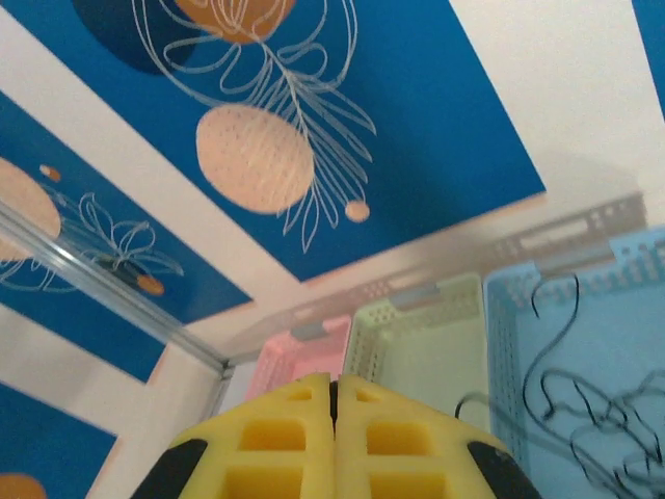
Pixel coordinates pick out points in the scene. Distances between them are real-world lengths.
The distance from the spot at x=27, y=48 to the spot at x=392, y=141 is 463 mm.
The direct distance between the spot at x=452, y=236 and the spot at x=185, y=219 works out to 423 mm.
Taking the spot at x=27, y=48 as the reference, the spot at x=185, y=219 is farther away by 171 mm.
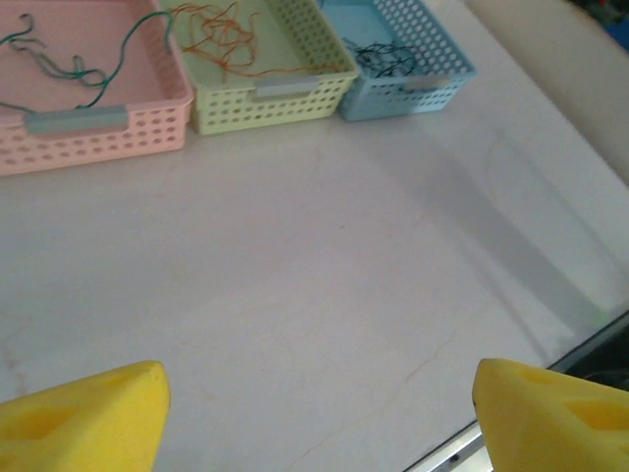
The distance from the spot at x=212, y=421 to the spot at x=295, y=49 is 510 mm.
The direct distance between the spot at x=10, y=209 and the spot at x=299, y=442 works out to 339 mm.
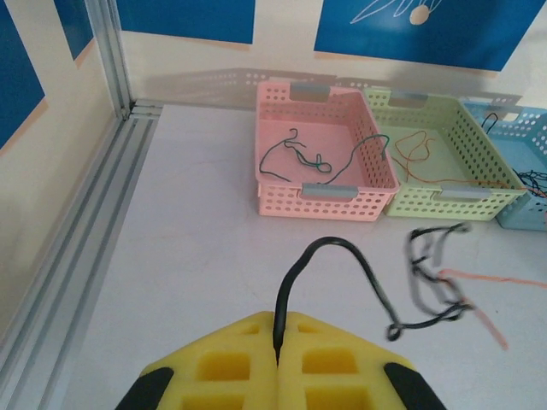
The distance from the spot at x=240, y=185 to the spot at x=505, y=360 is 438 mm.
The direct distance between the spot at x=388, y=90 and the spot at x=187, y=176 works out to 441 mm.
